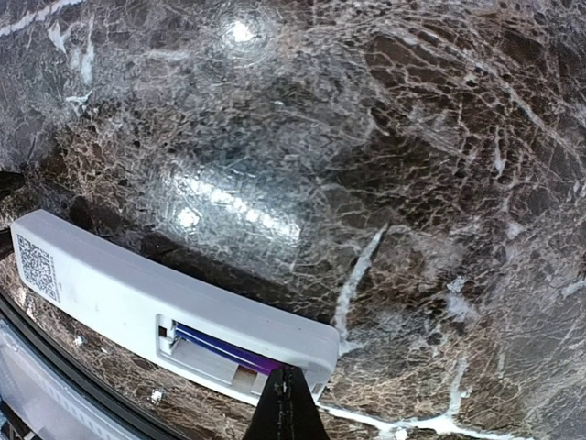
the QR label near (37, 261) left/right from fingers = 0.107 meters left
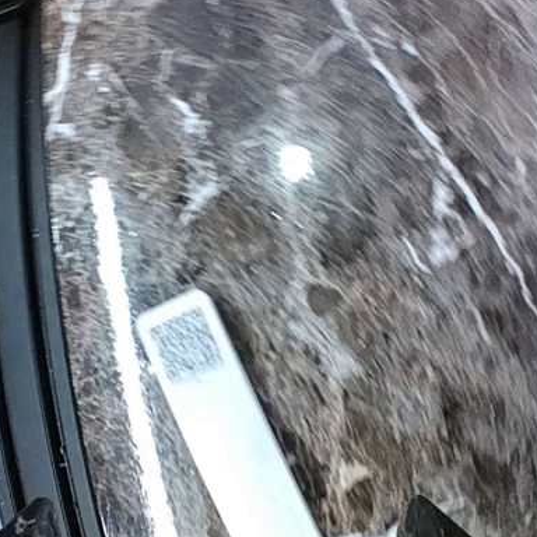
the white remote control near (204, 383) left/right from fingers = 0.010 meters left
